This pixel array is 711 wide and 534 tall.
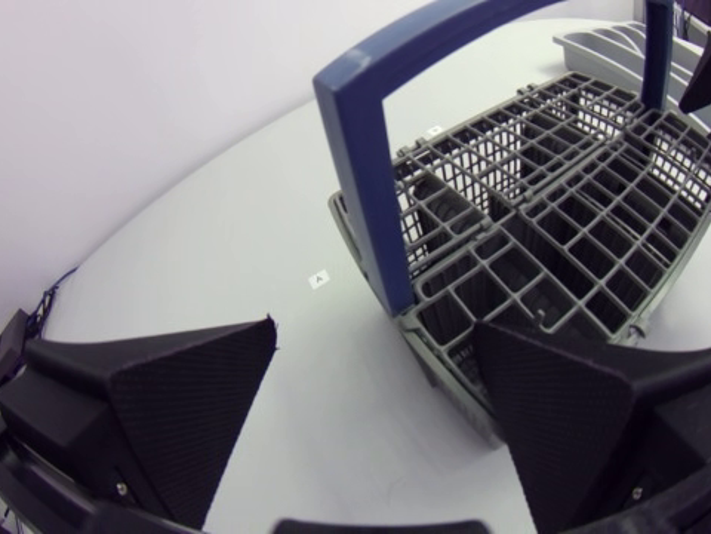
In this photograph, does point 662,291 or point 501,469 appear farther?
point 501,469

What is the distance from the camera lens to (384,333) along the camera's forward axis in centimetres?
25.8

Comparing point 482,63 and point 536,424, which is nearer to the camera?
point 536,424

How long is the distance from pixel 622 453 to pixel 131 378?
0.266 feet

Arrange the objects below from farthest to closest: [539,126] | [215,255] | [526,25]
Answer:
[526,25] > [215,255] > [539,126]

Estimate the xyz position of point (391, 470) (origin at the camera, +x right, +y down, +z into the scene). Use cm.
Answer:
(2.2, 13.8, 19.6)

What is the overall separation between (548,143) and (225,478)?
33.1 cm

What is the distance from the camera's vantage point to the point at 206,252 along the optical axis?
390 mm

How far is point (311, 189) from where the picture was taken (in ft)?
1.28

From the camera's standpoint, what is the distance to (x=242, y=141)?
1.773ft

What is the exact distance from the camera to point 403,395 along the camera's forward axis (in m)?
0.23

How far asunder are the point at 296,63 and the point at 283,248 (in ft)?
1.22

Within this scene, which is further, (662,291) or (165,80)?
(165,80)

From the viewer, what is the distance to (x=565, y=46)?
34.6 cm

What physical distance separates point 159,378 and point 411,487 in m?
0.19

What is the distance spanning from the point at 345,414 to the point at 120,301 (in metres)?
0.38

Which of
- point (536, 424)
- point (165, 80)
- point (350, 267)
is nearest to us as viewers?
point (536, 424)

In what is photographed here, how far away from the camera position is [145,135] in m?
0.47

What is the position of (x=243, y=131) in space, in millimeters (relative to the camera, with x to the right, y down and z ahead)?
(-207, -241, 551)

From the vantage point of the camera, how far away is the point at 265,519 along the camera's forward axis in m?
0.20

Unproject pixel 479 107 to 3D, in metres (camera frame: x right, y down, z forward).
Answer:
(0.162, -0.210, 0.387)

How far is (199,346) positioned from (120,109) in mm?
570

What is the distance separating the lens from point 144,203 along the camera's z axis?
54.6 cm
